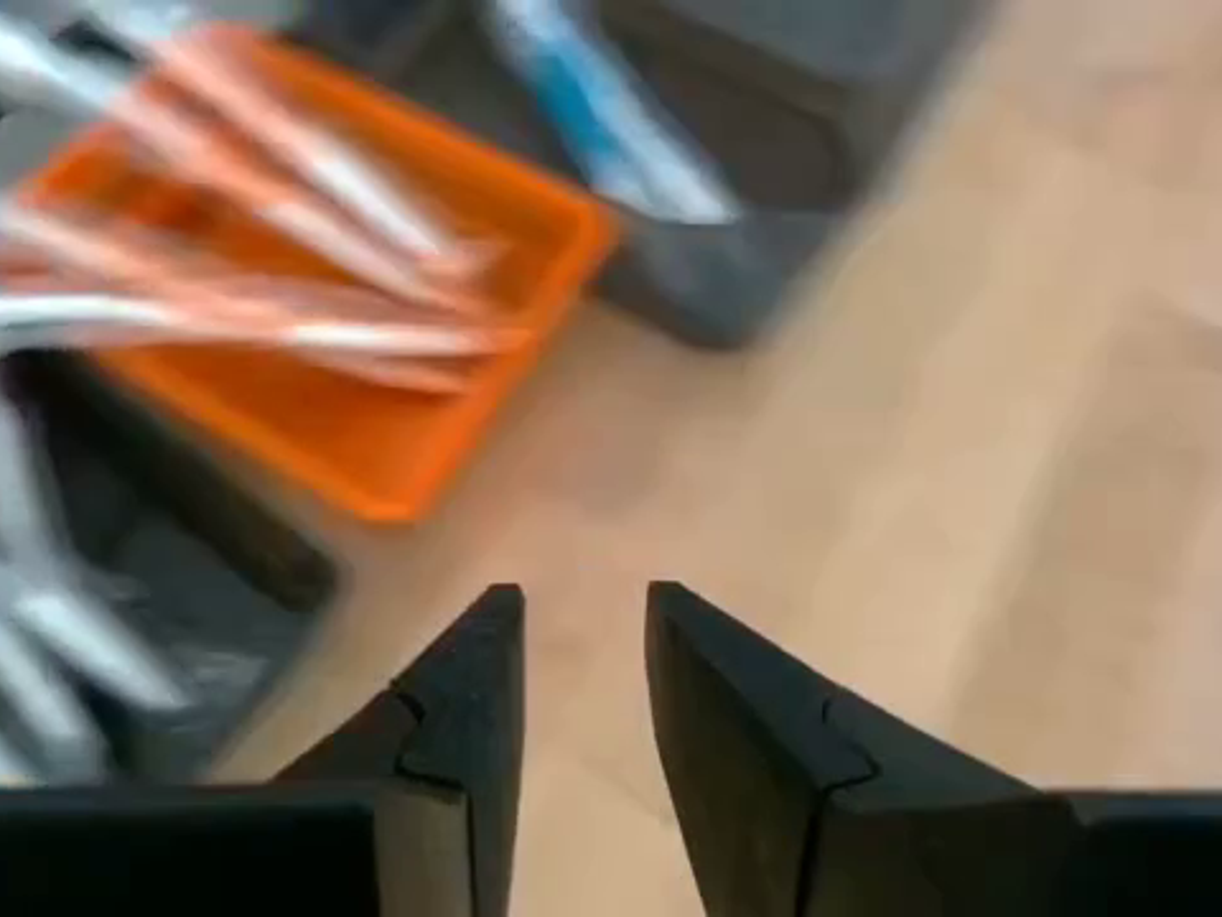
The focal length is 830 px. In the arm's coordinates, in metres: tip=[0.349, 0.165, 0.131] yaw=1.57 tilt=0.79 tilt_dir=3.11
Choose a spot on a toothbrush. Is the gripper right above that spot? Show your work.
Toothbrush: pixel (47, 77)
Spot straight below the gripper: (525, 743)
Error right in the image ≈ -0.142 m
Error up in the image ≈ 0.176 m
Image right, in the arm's axes = (cos(yaw), sin(yaw)) = (cos(1.57), sin(1.57)) = (0.001, 1.000)
Image up, in the arm's axes = (-sin(yaw), cos(yaw)) = (-1.000, 0.001)
Move = error right × image right + error up × image up = -0.142 × (0.001, 1.000) + 0.176 × (-1.000, 0.001) = (-0.176, -0.142) m
New position = tip + move = (0.349, 0.165) + (-0.176, -0.142) = (0.173, 0.023) m
Length of the move = √((-0.176)² + (-0.142)²) = 0.226 m
Lined up (within 0.02 m)? 0.226 ≥ 0.02, so no
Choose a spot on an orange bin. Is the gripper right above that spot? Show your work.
Orange bin: pixel (362, 441)
Spot straight below the gripper: (525, 743)
Error right in the image ≈ -0.051 m
Error up in the image ≈ 0.091 m
Image right, in the arm's axes = (cos(yaw), sin(yaw)) = (cos(1.57), sin(1.57)) = (0.001, 1.000)
Image up, in the arm's axes = (-sin(yaw), cos(yaw)) = (-1.000, 0.001)
Move = error right × image right + error up × image up = -0.051 × (0.001, 1.000) + 0.091 × (-1.000, 0.001) = (-0.091, -0.051) m
New position = tip + move = (0.349, 0.165) + (-0.091, -0.051) = (0.258, 0.114) m
Length of the move = √((-0.091)² + (-0.051)²) = 0.104 m
Lined up (within 0.02 m)? 0.104 ≥ 0.02, so no
